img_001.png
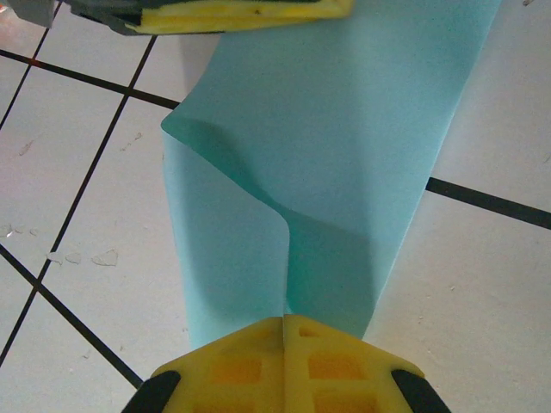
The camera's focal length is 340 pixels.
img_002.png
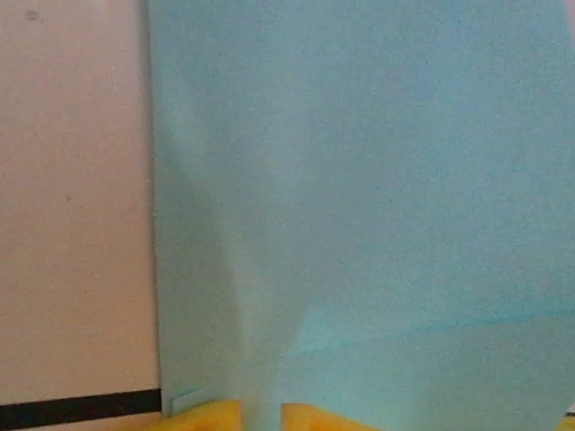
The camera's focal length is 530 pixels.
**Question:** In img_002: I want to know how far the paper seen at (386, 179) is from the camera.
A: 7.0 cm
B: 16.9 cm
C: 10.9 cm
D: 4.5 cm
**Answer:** C

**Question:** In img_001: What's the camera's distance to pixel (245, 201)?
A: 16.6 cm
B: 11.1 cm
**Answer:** B

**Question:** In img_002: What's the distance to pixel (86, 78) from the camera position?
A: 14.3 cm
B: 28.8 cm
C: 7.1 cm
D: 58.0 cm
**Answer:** C

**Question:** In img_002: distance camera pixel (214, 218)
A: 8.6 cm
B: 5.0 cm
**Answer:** A

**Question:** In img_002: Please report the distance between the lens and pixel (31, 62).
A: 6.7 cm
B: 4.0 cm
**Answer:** A

